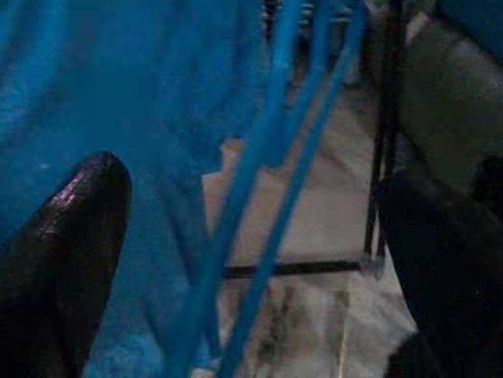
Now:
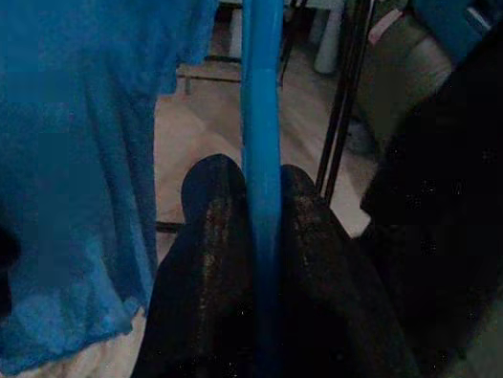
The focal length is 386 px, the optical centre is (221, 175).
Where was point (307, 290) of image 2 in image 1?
on the gripper
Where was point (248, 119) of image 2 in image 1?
on the gripper
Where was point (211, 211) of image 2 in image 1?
on the gripper
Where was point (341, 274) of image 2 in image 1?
on the gripper
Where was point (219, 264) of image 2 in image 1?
on the gripper
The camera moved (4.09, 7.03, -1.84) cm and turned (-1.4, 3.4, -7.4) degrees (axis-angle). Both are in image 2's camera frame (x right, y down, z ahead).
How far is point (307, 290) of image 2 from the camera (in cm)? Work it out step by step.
Same point in image 1: it moves with the camera, so can't triangulate
Depth by eye: about 5.9 cm
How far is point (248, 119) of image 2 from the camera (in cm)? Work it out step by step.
Same point in image 1: it moves with the camera, so can't triangulate
Depth by eye: about 7.8 cm
